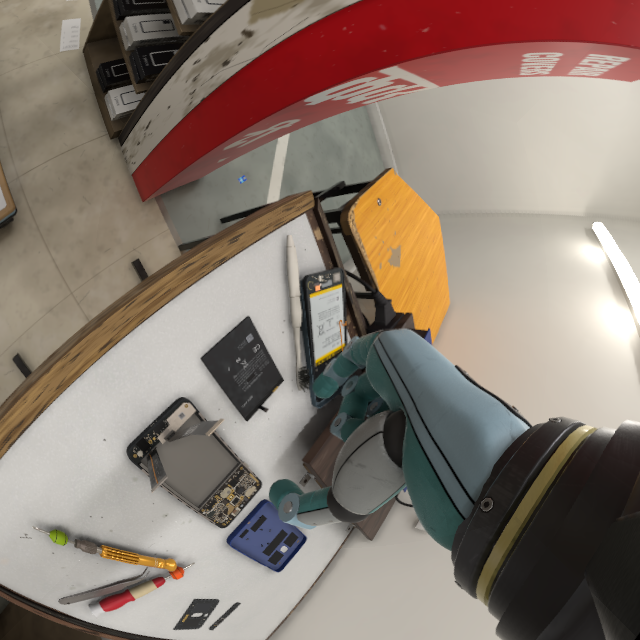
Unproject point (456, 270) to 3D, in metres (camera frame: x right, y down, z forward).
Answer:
(0.644, -0.234, 1.260)

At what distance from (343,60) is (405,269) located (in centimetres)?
48.9

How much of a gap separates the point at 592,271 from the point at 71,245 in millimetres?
1965

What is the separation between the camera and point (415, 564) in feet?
1.35

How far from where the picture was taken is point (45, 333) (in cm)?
57.6

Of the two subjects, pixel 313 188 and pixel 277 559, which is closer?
pixel 277 559

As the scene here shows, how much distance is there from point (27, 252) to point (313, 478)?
920mm

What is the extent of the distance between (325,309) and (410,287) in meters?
0.43

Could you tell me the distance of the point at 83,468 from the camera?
148 mm

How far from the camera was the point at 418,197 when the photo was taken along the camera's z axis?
72.0 cm

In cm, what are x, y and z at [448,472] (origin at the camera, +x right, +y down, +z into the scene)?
(3.3, 4.0, 6.4)

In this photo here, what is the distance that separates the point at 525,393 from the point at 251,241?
0.77 metres

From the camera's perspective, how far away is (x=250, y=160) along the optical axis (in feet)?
3.56

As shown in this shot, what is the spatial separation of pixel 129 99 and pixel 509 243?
1.79 metres

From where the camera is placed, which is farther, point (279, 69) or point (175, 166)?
point (175, 166)

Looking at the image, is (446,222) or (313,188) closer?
(313,188)

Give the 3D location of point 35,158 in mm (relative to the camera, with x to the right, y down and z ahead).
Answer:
(-825, -468, 456)

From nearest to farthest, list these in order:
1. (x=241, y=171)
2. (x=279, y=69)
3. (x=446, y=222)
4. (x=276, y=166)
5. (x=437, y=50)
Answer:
(x=437, y=50) → (x=279, y=69) → (x=241, y=171) → (x=276, y=166) → (x=446, y=222)

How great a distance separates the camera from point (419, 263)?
74.7 centimetres

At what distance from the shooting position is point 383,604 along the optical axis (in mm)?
357

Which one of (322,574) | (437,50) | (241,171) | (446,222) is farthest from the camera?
(446,222)

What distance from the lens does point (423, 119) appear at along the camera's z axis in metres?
1.60

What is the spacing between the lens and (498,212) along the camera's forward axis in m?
1.71
